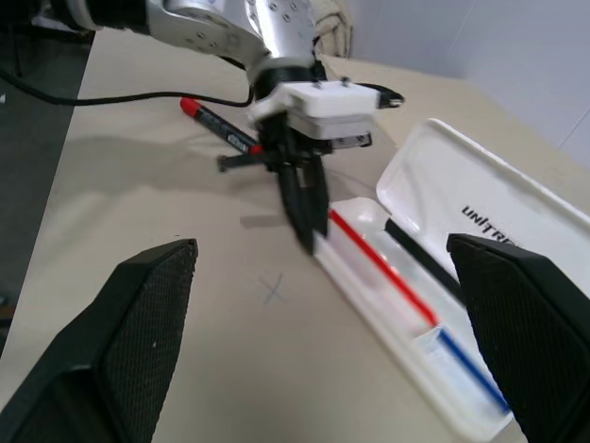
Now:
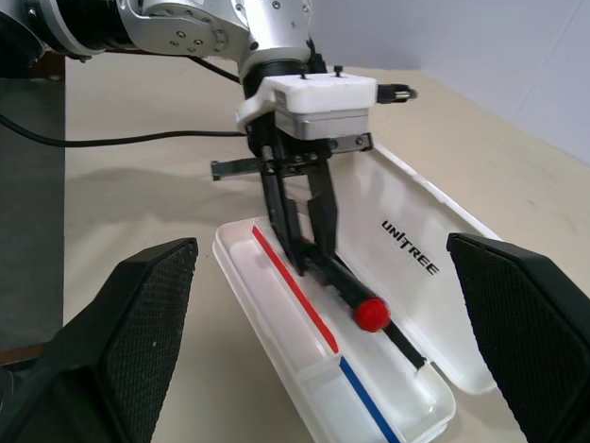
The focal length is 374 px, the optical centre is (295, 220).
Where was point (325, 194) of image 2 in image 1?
moved
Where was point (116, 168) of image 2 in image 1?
[119, 137]
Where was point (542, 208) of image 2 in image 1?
hidden
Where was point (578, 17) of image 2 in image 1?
out of view
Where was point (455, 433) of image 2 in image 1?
out of view
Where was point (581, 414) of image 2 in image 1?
on the gripper
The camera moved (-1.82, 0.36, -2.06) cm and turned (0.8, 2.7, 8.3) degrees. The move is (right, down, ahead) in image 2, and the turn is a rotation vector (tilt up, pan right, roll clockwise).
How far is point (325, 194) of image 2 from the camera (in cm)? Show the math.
Match in image 1: it moved, so can't triangulate
Estimated depth: about 25.0 cm
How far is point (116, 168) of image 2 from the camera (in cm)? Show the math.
Match in image 1: (119, 137)
Lens distortion: small
Without the rotation = (119, 137) rotated by (-0.8, -2.7, -8.3) degrees = (87, 169)
Parallax in x = 87 - 116 = -29 px
Pixels from centre = 87 - 295 = -208 px
Depth = (focal length * move right - pixels from centre * move ahead) / parallax = (374 * (-1.82) - (-208) * (-2.06)) / (-29) = (-680.68 - 428.48) / (-29) = -1109.16 / (-29) = 38.2 cm
